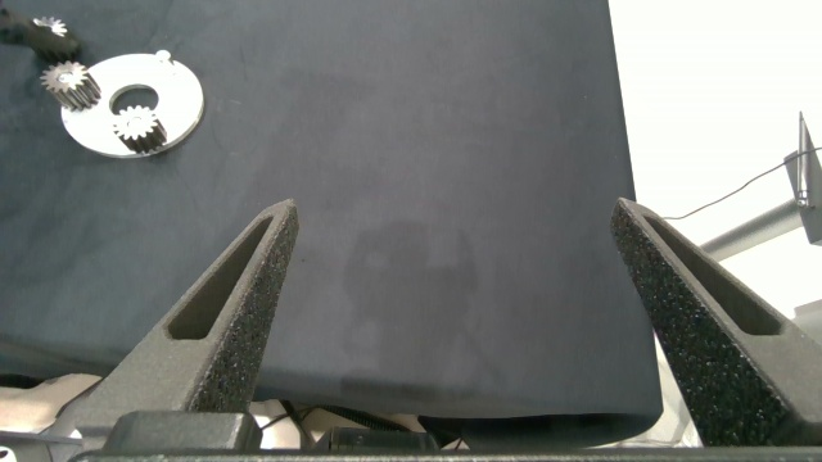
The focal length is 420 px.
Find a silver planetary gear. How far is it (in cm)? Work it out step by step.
Pixel: (69, 84)
Edges: (57, 100), (87, 70)
Apparent span = √((87 - 57)² + (100 - 70)²) = 42 px
Physical span ≈ 4.1 cm
Distance = focal length × physical span / apparent span = 420 × 4.1 / 42 = 41.0 cm
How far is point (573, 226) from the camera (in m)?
0.47
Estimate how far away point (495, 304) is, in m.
0.42
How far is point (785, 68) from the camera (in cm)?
73.6
